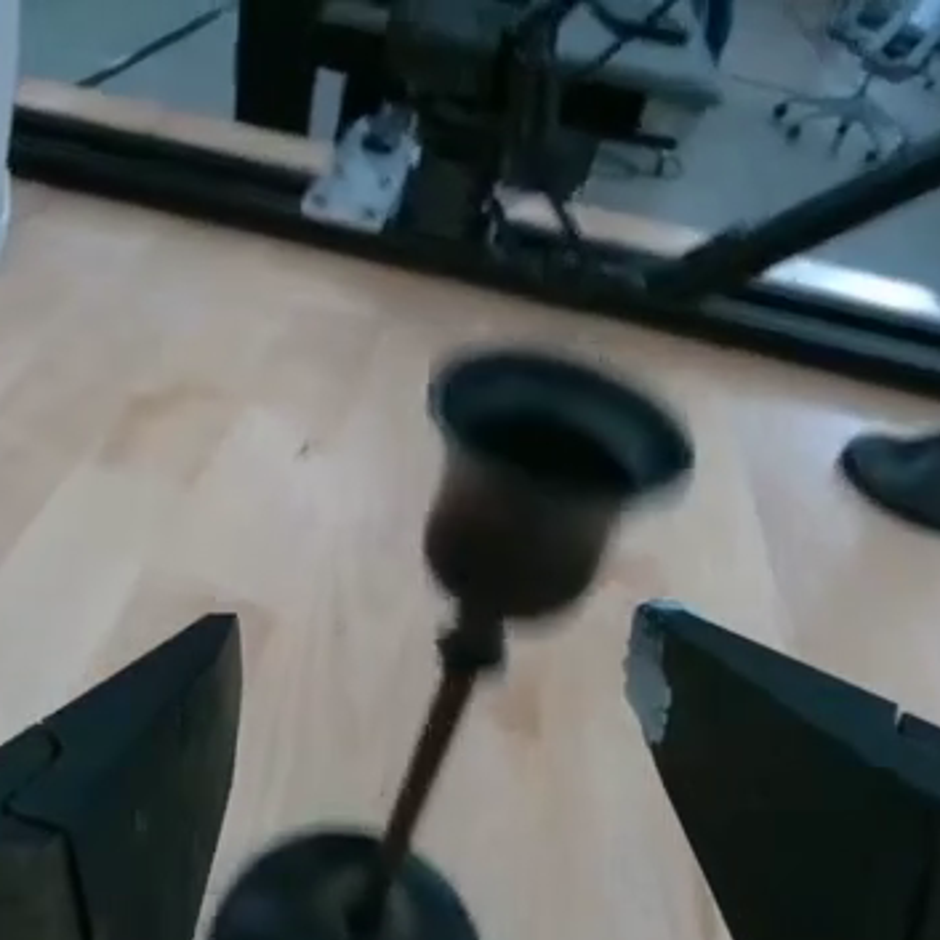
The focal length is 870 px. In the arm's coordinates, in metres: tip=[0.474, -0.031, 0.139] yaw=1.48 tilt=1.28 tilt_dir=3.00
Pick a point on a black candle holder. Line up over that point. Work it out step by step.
Black candle holder: pixel (565, 448)
Going straight down, the gripper lands at: (430, 639)
Gap right in the picture ≈ 0.013 m
Gap up in the picture ≈ 0.014 m
Picture right, in the arm's axes = (cos(yaw), sin(yaw)) = (cos(1.48), sin(1.48)) = (0.091, 0.996)
Picture up, in the arm's axes = (-sin(yaw), cos(yaw)) = (-0.996, 0.091)
Move = gap right × picture right + gap up × picture up = 0.013 × (0.091, 0.996) + 0.014 × (-0.996, 0.091) = (-0.013, 0.014) m
Target = tip + move = (0.474, -0.031) + (-0.013, 0.014) = (0.461, -0.017) m
Length of the move = √((-0.013)² + 0.014²) = 0.019 m
Lined up before the move (within 0.02 m)? 0.019 < 0.02, so yes
